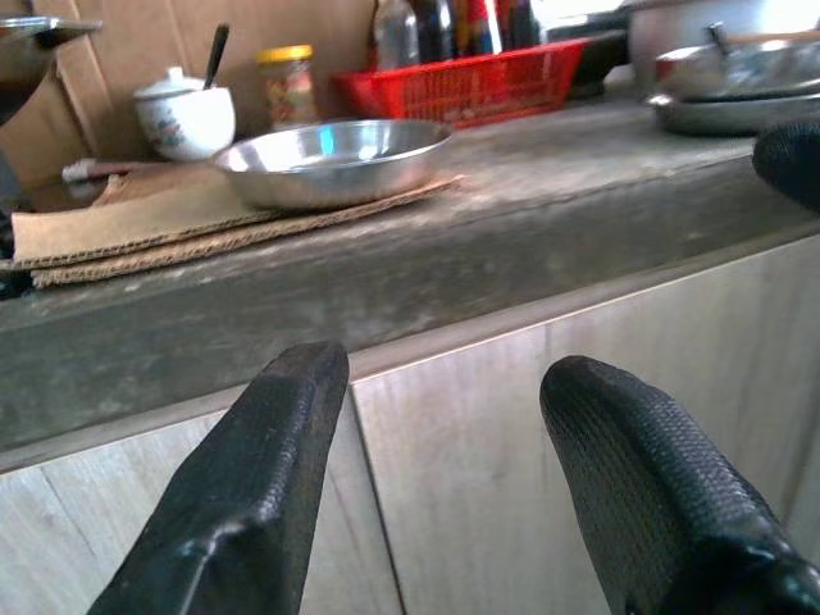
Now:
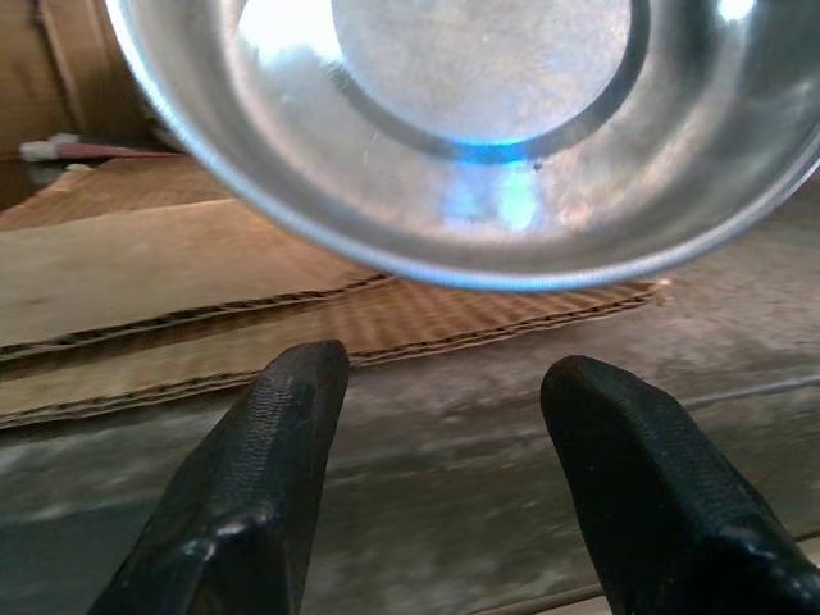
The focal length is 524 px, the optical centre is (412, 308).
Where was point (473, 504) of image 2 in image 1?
[376, 274]
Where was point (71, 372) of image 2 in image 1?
[191, 241]
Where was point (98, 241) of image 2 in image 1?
[167, 203]
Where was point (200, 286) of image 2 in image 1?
[236, 209]
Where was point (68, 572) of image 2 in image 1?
[211, 309]
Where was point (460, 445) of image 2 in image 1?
[365, 245]
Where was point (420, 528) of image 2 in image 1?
[355, 288]
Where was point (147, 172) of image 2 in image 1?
[162, 175]
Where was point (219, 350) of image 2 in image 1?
[255, 227]
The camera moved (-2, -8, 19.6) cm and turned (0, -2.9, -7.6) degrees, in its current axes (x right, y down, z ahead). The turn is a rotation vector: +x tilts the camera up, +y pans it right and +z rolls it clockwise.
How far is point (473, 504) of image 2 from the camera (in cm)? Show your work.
Same point in image 1: (376, 274)
Lens distortion: small
Corrected for the turn = (376, 274) rotated by (0, 2.9, 7.6) degrees = (407, 271)
Disparity in y = 271 - 504 = -233 px
Pixels from centre = 271 - 308 = -37 px
Depth = (focal length × move down - pixels from centre × move ahead) / disparity = (524 × (-8) - (-37) × 19.6) / (-233) = (-4192 - (-725.2)) / (-233) = -3466.8 / (-233) = 14.9 cm
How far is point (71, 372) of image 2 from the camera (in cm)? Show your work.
Same point in image 1: (191, 241)
Lens distortion: small
Corrected for the turn = (191, 241) rotated by (0, 2.9, 7.6) degrees = (232, 216)
Disparity in x = 232 - 71 = 161 px
Pixels from centre = 232 - 412 = -180 px
Depth = (focal length × move right - pixels from centre × move ahead) / disparity = (524 × (-2) - (-180) × 19.6) / 161 = (-1048 - (-3528)) / 161 = 2480 / 161 = 15.4 cm
